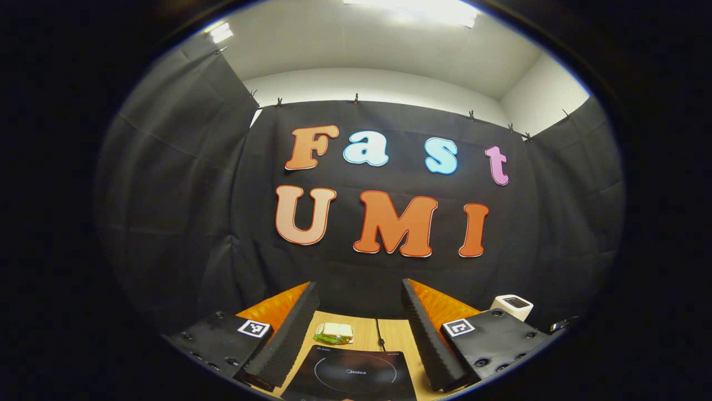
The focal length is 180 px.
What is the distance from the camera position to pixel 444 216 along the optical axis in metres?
0.687

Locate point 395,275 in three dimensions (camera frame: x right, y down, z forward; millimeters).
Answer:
(176, 367, 701)

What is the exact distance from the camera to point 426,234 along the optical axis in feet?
2.261

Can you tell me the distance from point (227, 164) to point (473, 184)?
48.17 inches

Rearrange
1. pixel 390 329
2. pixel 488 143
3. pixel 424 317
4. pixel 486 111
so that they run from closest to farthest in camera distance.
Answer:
pixel 424 317, pixel 390 329, pixel 488 143, pixel 486 111

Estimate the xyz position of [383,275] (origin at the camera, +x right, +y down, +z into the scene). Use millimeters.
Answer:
(123, 368, 709)

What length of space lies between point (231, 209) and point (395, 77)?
7.744 feet

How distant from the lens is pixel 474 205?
661 mm

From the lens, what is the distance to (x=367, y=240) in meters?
0.721

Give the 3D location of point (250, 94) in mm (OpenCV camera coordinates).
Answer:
(-692, -795, 805)

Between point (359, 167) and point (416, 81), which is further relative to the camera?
point (416, 81)

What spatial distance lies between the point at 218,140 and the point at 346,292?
1059 mm

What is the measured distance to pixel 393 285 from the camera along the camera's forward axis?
0.702 meters

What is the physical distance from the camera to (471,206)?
662mm

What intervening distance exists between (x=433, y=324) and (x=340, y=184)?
723mm

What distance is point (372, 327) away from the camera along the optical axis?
578 millimetres

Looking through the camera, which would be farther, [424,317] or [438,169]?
[438,169]

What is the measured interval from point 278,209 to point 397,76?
2.275 meters

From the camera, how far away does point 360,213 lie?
73.6 centimetres

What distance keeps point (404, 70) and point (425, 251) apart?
239.6cm

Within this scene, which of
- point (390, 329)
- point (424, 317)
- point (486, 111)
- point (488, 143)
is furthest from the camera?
point (486, 111)

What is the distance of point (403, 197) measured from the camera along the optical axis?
2.367ft
